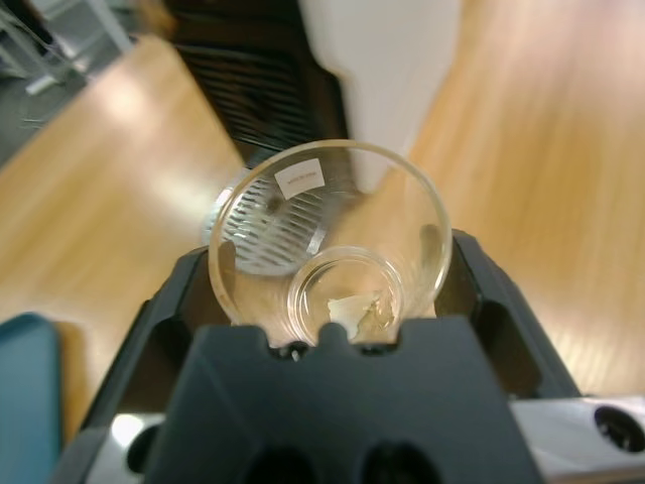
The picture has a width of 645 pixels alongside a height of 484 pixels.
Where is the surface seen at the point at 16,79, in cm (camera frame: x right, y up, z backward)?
(-252.0, 146.8, -226.8)

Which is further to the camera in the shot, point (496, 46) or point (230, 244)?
point (496, 46)

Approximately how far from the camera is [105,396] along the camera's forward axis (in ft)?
0.200

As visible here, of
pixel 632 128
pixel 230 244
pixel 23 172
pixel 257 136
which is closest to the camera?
pixel 230 244

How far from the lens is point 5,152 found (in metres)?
1.787

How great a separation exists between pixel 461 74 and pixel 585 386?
0.262 m

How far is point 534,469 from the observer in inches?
1.52

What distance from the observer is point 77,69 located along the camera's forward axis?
6.870 feet

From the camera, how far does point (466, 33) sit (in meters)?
0.293

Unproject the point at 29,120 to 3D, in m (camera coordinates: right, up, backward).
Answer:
(-1.988, 0.935, -1.910)

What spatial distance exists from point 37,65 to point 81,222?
312.8 centimetres

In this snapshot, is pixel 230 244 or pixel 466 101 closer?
pixel 230 244

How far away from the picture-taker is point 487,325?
7.8 centimetres

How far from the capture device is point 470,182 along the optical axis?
8.55 inches

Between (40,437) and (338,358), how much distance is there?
25.0 centimetres

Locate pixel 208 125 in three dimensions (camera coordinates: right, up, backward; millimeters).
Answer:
(-122, 136, -300)

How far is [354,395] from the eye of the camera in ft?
0.154

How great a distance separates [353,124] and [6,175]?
1.367 ft

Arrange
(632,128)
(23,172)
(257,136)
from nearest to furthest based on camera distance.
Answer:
(257,136), (632,128), (23,172)

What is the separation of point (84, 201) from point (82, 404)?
189 mm

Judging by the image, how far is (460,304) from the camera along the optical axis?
0.280 ft

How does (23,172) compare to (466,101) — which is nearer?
(466,101)

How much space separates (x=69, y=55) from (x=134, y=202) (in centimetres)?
301.8
